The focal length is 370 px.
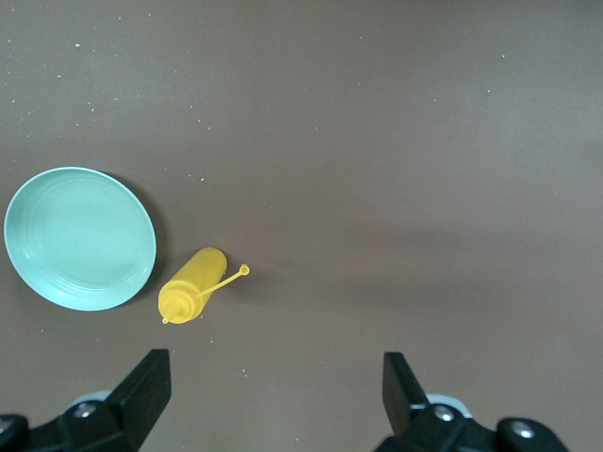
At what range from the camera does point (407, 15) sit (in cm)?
44.7

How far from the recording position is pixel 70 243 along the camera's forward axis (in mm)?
503

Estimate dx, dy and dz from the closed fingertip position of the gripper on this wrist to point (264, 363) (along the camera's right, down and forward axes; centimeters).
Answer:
(-5.0, 14.6, 38.7)

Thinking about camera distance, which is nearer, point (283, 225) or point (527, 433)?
point (527, 433)

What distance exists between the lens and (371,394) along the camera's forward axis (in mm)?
563

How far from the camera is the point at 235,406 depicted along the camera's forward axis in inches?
22.32

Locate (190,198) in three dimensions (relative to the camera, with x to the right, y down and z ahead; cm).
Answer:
(-15.4, -4.0, 49.5)

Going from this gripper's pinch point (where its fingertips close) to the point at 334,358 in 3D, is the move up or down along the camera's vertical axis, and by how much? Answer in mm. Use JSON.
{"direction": "down", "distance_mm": 137}

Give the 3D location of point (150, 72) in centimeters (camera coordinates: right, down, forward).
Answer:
(-19.6, -19.6, 45.9)

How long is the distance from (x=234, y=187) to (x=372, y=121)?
20.3 cm

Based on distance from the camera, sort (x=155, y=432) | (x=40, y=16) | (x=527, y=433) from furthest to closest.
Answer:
(x=155, y=432) > (x=40, y=16) > (x=527, y=433)

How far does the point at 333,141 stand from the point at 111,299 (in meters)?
0.375

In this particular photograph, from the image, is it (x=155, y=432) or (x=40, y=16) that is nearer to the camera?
(x=40, y=16)

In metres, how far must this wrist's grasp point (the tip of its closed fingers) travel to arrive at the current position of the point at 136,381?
0.063

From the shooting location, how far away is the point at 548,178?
49.2cm

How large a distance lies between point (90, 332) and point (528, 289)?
646 millimetres

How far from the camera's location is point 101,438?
0.303 feet

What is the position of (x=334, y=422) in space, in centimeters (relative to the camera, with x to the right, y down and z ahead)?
(4.8, 30.8, 57.4)

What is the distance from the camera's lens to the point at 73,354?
0.546 m

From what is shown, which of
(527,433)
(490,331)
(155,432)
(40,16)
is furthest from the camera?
(155,432)

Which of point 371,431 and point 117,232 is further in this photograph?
point 371,431

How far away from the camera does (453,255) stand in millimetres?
514

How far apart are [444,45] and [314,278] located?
34.7 centimetres

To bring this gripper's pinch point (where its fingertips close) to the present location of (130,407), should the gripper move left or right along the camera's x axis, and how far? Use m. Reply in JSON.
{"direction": "left", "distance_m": 0.045}

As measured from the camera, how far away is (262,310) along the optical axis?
0.531 meters

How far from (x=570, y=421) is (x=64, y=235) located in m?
0.815

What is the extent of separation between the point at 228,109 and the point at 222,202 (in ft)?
0.401
